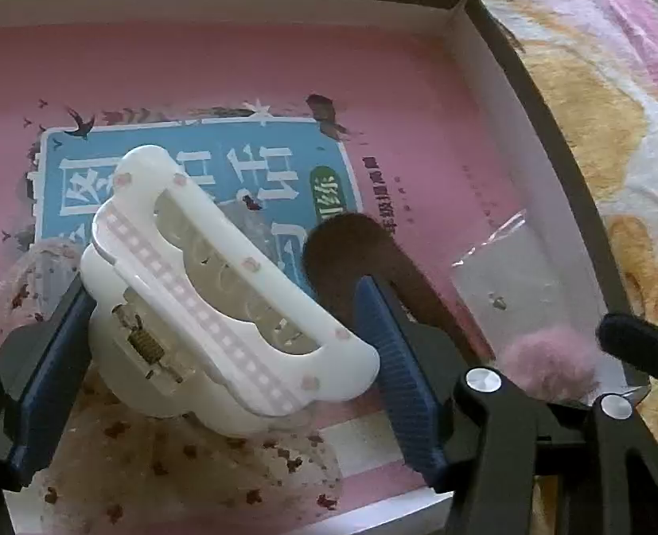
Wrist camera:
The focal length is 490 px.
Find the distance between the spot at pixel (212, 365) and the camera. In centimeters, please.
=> About 9.1 cm
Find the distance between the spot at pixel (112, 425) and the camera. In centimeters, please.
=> About 12.1 cm
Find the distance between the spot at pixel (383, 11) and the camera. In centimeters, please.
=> About 23.0 cm
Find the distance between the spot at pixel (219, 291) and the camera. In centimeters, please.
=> About 10.0 cm
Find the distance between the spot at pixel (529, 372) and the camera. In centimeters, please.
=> About 15.5 cm
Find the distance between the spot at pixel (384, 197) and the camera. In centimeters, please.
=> About 20.3 cm
